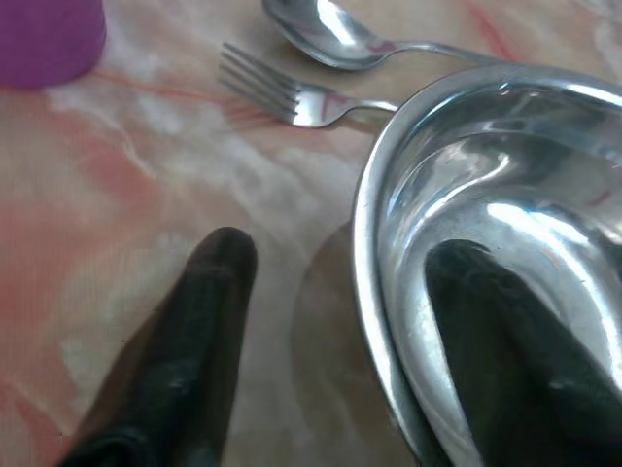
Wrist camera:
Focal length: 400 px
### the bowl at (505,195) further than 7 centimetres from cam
Yes

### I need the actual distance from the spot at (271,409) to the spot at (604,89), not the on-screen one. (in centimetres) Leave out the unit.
13.9

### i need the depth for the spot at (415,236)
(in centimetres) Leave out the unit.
14.7

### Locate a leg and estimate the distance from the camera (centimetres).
Not in view

